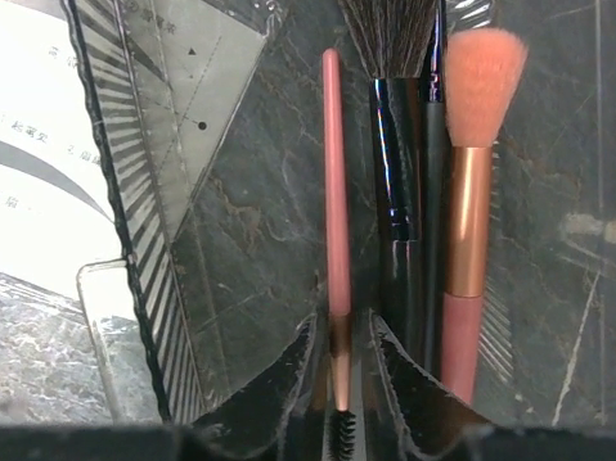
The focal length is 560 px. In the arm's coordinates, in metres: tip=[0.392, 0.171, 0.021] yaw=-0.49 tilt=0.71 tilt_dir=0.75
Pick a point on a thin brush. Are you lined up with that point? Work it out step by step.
Thin brush: pixel (342, 419)
Spot straight below the gripper: (343, 325)
Offset right in the image: about -0.001 m
Offset up in the image: about -0.029 m
Image right, in the arm's axes = (cos(yaw), sin(yaw)) = (cos(-0.49), sin(-0.49)) = (0.882, -0.471)
Image up, in the arm's axes = (-sin(yaw), cos(yaw)) = (0.471, 0.882)
Move = offset right * image right + offset up * image up = -0.001 * (0.882, -0.471) + (-0.029) * (0.471, 0.882) = (-0.015, -0.025) m
New position = tip + move = (0.392, 0.171) + (-0.015, -0.025) = (0.377, 0.146) m
Length of the move = sqrt((-0.015)^2 + (-0.025)^2) = 0.029 m
Lined up (within 0.02 m)? 0.029 >= 0.02, so no
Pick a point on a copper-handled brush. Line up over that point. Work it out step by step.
Copper-handled brush: pixel (486, 50)
Spot straight below the gripper: (343, 325)
Offset right in the image: about 0.032 m
Offset up in the image: about 0.069 m
Image right, in the arm's axes = (cos(yaw), sin(yaw)) = (cos(-0.49), sin(-0.49)) = (0.882, -0.471)
Image up, in the arm's axes = (-sin(yaw), cos(yaw)) = (0.471, 0.882)
Move = offset right * image right + offset up * image up = 0.032 * (0.882, -0.471) + 0.069 * (0.471, 0.882) = (0.061, 0.046) m
New position = tip + move = (0.392, 0.171) + (0.061, 0.046) = (0.453, 0.217) m
Length of the move = sqrt(0.061^2 + 0.046^2) = 0.076 m
Lined up before the move (within 0.02 m)? 0.076 >= 0.02, so no
